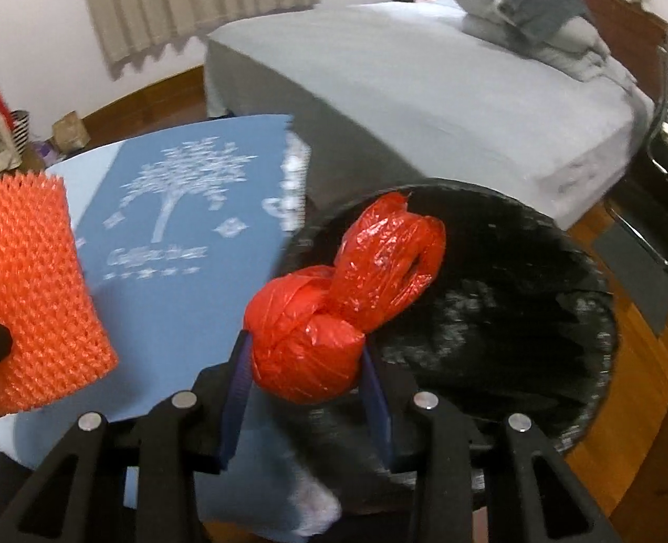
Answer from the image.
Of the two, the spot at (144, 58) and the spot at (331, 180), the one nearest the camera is the spot at (331, 180).
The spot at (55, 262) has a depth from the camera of thirteen centimetres.
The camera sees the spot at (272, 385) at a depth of eleven centimetres.
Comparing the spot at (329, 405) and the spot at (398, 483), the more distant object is the spot at (329, 405).
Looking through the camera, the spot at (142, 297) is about thirty centimetres away.
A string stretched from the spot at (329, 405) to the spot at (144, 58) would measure two hundred thirty-two centimetres.
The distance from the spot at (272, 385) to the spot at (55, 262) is fourteen centimetres.
